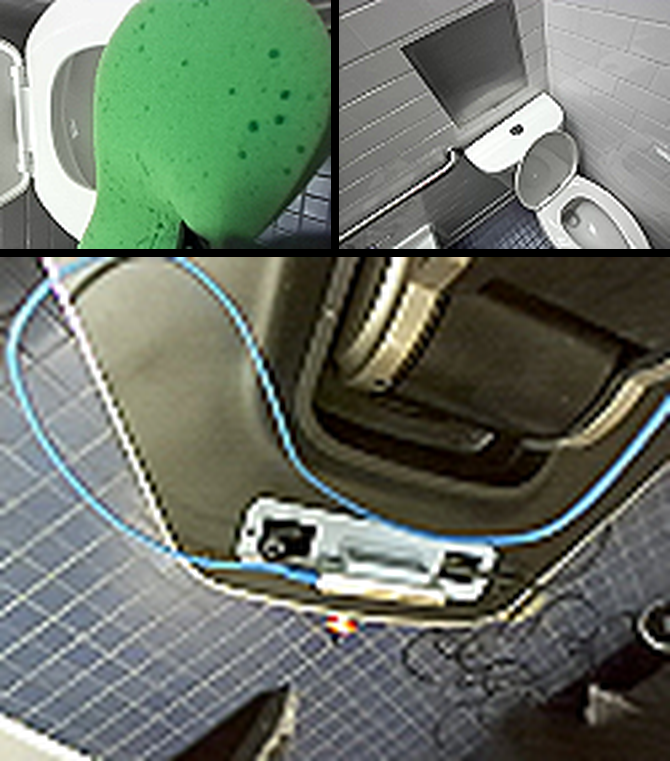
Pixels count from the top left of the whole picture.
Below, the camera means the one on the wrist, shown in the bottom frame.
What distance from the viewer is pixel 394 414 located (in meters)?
0.394

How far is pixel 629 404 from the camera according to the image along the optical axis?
295 mm

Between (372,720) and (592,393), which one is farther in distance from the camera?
(372,720)

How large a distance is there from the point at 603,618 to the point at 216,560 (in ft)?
3.261

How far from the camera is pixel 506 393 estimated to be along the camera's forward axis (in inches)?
11.23

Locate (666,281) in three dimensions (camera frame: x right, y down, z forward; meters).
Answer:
(0.147, -0.101, 0.207)

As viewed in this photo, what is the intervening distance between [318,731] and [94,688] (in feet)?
1.396

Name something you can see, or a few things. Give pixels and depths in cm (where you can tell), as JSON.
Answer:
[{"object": "dark blue tiled floor", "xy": [77, 592], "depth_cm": 69.3}, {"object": "blue cable", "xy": [94, 506]}]

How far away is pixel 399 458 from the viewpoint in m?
0.352

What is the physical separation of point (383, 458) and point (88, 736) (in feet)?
2.523

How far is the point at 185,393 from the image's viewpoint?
12.22 inches

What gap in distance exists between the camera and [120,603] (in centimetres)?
71.7

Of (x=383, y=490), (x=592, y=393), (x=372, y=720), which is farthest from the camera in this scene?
(x=372, y=720)

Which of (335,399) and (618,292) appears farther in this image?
(335,399)

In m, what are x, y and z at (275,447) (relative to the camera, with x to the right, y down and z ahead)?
(-0.041, -0.043, 0.338)

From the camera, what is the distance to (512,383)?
27.9cm

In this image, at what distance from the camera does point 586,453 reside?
0.413 meters

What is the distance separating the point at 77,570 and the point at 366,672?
533 millimetres
